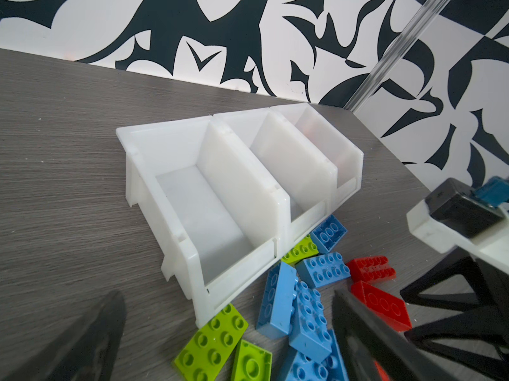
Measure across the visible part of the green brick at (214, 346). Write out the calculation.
True size ~ 3.2 cm
Edges: (197, 332), (227, 357)
Size in the image = sqrt((227 - 197)**2 + (357 - 332)**2) = 39 px
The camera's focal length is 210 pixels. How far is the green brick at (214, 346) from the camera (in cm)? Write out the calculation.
Depth = focal length * true size / size in the image = 210 * 3.2 / 39 = 17.2 cm
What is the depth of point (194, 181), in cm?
30.8
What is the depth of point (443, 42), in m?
0.58
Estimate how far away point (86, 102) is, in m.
0.33
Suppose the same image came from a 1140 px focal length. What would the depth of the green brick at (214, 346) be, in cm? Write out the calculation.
Depth = focal length * true size / size in the image = 1140 * 3.2 / 39 = 93.5 cm
